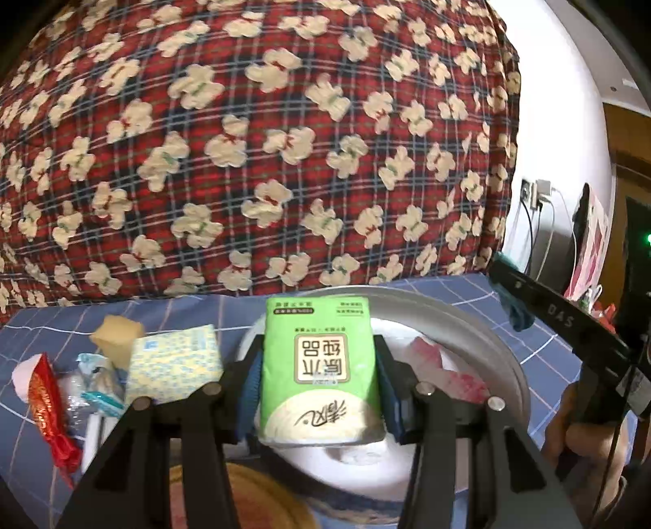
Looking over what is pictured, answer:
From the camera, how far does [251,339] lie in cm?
21.4

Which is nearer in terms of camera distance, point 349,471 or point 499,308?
point 349,471

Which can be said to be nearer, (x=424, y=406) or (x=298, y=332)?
(x=424, y=406)

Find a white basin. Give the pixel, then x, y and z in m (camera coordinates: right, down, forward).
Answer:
[480,326], at (0.189, 0.056, 0.242)

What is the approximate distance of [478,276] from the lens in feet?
1.824

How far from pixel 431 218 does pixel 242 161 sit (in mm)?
379

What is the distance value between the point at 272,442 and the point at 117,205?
375 mm

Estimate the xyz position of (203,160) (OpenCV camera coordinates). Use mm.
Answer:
(-159, -164, 291)

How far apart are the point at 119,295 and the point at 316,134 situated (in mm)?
421

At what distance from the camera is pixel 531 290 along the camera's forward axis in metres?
0.123

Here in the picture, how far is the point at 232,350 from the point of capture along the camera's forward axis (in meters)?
0.283

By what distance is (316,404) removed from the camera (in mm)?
88

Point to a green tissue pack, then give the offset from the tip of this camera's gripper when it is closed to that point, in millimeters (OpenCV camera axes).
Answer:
(319, 370), offset (1, 2, -35)

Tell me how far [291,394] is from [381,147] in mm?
418

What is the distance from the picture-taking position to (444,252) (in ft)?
1.718

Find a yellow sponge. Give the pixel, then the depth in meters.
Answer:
[115,337], 0.198 meters

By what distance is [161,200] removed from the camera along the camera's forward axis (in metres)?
0.293

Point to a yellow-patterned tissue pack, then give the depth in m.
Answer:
(173, 367), 0.176 m

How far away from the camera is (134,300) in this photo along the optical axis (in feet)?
1.137

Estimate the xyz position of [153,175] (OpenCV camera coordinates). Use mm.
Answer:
(-231, -144, 270)

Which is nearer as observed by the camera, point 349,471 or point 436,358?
point 349,471

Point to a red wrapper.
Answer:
(46,411)

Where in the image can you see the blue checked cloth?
[45, 326]
